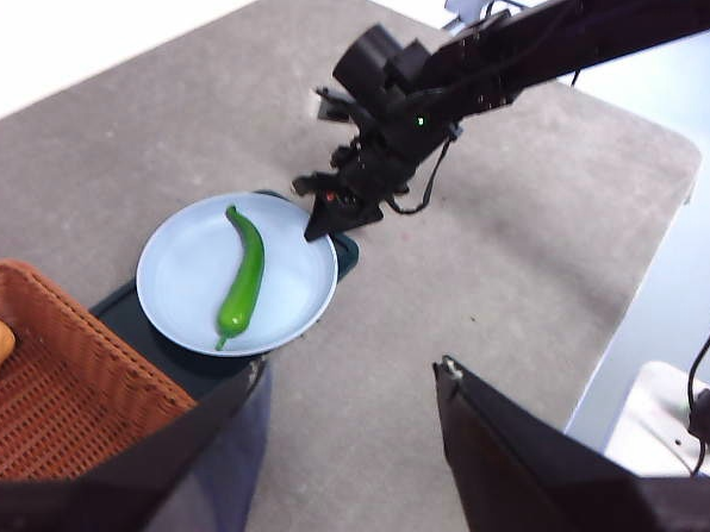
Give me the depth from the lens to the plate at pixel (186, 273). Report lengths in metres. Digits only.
0.587
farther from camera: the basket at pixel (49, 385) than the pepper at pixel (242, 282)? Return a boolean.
False
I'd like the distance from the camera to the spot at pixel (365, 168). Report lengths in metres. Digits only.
0.524
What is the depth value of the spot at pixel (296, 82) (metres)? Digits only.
0.838
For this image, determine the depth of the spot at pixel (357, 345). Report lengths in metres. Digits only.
0.548
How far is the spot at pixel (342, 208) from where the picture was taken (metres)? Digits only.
0.568
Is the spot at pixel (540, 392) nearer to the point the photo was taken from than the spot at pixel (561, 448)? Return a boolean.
False
